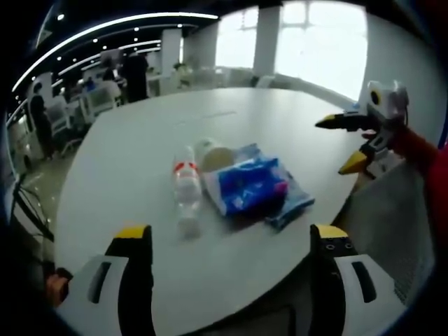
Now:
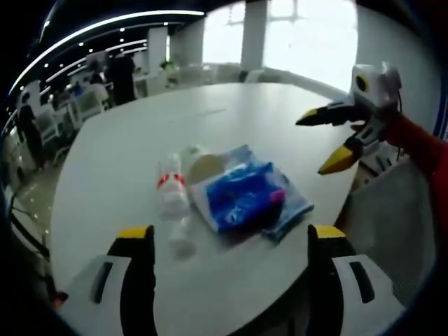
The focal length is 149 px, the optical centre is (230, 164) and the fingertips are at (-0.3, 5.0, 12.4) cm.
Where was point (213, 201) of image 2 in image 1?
[224, 186]
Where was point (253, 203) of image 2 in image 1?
[259, 191]
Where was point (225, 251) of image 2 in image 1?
[231, 235]
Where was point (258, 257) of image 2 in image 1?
[261, 243]
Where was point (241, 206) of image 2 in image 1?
[248, 193]
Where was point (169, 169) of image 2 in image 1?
[183, 158]
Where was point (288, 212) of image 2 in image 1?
[290, 204]
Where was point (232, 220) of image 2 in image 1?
[239, 205]
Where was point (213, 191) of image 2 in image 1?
[224, 177]
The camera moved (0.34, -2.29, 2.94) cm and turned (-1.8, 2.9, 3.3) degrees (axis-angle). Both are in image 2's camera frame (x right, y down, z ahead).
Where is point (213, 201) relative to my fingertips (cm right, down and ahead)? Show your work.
Match in image 1: (224, 186)
Lens distortion: small
Without the rotation = (224, 186) rotated by (1.8, -2.9, -3.3) degrees = (218, 182)
Shift in y = 182 - 201 = -19 px
Pixels from centre = 182 - 164 = 18 px
Depth = (focal length * move down - pixels from centre * move ahead) / shift = (149 * (-2.29) - 18 * 2.94) / (-19) = (-341.21 - 52.92) / (-19) = -394.13 / (-19) = 20.7 cm
Right of the camera: about -2.4 cm
Down from the camera: about 5.3 cm
Offset = (right, down, depth) - fingertips = (-2.4, 5.3, 20.7) - (-0.3, 5.0, 12.4) = (-2.1, 0.3, 8.3) cm
Is that point where the fingertips would close? no
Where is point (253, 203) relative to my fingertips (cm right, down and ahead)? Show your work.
Match in image 1: (259, 191)
Lens distortion: small
Without the rotation = (259, 191) rotated by (1.8, -2.9, -3.3) degrees = (252, 185)
Shift in y = 185 - 203 = -18 px
Pixels from centre = 185 - 164 = 21 px
Depth = (focal length * move down - pixels from centre * move ahead) / shift = (149 * (-2.29) - 21 * 2.94) / (-18) = (-341.21 - 61.74) / (-18) = -402.95 / (-18) = 22.4 cm
Right of the camera: about 3.7 cm
Down from the camera: about 6.1 cm
Offset = (right, down, depth) - fingertips = (3.7, 6.1, 22.4) - (-0.3, 5.0, 12.4) = (4.0, 1.1, 10.0) cm
Is that point where the fingertips would close? no
